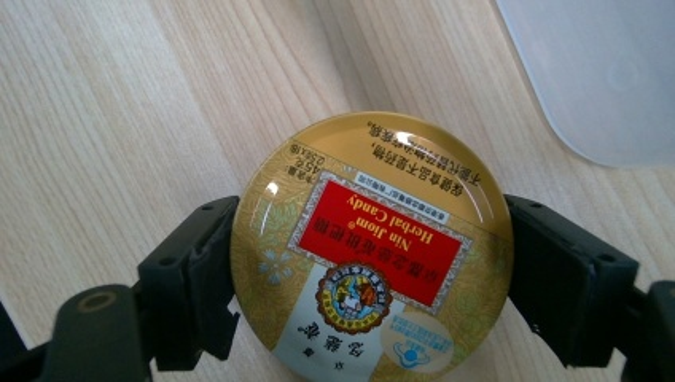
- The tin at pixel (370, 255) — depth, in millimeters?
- Roughly 79 millimeters.
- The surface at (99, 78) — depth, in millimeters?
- Roughly 105 millimeters.
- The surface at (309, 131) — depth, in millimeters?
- Roughly 78 millimeters.
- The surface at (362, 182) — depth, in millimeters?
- Roughly 78 millimeters.
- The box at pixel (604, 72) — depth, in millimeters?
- Roughly 106 millimeters.
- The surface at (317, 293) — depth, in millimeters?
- Roughly 80 millimeters.
